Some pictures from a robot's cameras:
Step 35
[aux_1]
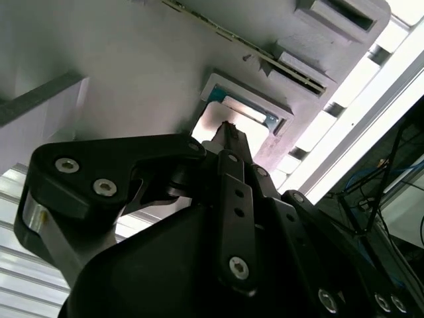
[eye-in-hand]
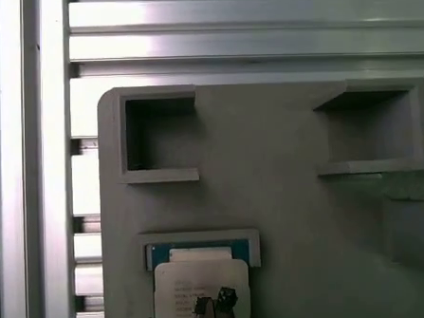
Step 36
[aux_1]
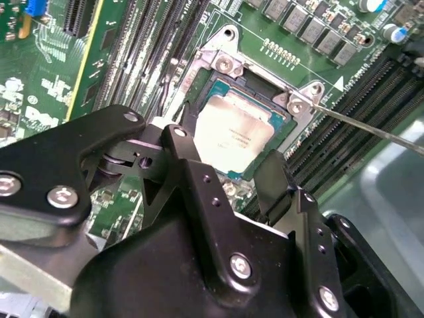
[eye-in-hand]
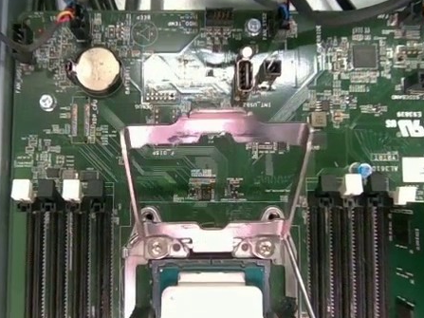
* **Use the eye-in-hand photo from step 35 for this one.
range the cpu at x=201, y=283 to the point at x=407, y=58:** 0.160 metres.
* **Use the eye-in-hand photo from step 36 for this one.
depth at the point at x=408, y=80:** 0.178 metres.
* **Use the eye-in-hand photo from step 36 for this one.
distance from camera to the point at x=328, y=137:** 0.175 metres.
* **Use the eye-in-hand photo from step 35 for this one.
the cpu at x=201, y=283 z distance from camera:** 0.169 metres.
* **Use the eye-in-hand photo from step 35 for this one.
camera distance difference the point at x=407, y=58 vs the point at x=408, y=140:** 0.047 metres.
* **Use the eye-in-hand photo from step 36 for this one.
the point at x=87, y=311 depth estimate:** 0.160 metres.
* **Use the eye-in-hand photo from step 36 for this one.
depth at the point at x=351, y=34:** 0.180 metres.
